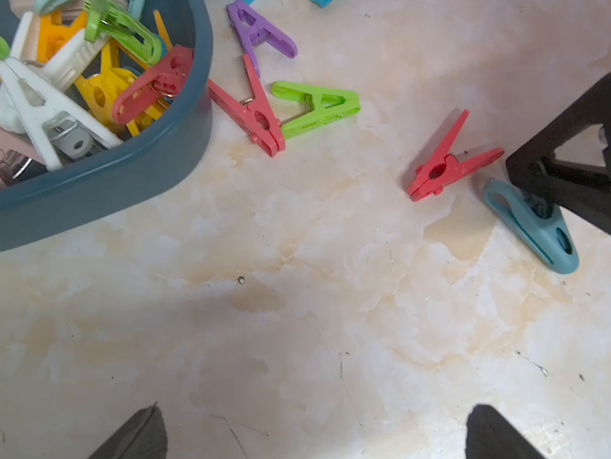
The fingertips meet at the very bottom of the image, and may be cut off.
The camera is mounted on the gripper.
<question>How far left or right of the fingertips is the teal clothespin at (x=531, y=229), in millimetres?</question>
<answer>Right: 114 mm.</answer>
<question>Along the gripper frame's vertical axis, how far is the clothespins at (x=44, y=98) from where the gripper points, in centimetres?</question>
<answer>Up: 6 cm.</answer>
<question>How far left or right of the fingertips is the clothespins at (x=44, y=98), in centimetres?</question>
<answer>Left: 11 cm.</answer>
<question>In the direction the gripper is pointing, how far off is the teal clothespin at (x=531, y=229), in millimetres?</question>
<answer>105 mm.</answer>
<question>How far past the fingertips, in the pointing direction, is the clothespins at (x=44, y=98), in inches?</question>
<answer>4 in.</answer>
